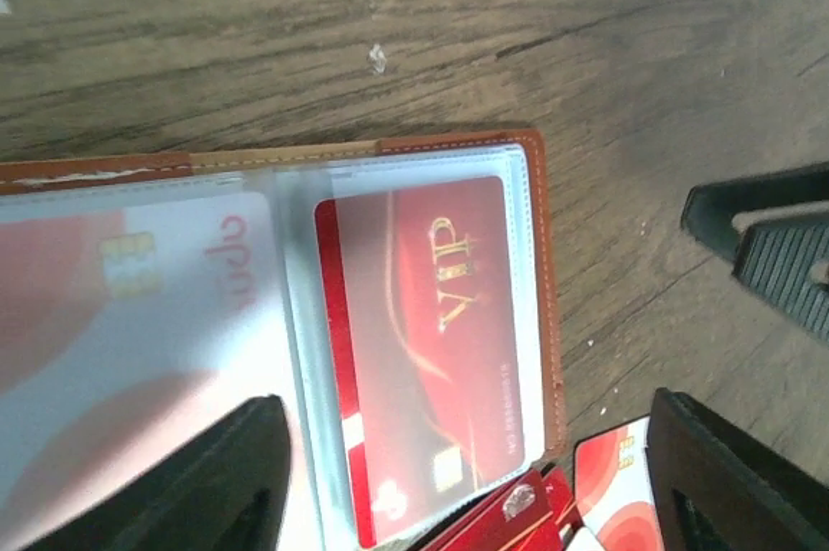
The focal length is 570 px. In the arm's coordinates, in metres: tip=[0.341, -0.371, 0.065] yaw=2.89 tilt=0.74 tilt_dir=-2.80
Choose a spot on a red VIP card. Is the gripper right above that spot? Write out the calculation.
Red VIP card: pixel (424, 347)
Where the gripper would land: (355, 366)
Gap right in the image ≈ 0.018 m
Gap up in the image ≈ 0.001 m
Image right, in the arm's axes = (cos(yaw), sin(yaw)) = (cos(2.89), sin(2.89)) = (-0.969, 0.249)
Image up, in the arm's axes = (-sin(yaw), cos(yaw)) = (-0.249, -0.969)
Move = gap right × image right + gap up × image up = 0.018 × (-0.969, 0.249) + 0.001 × (-0.249, -0.969) = (-0.018, 0.004) m
New position = tip + move = (0.341, -0.371) + (-0.018, 0.004) = (0.323, -0.367) m
Distance to move = √((-0.018)² + 0.004²) = 0.018 m
Lined up (within 0.02 m)? 0.018 < 0.02, so yes
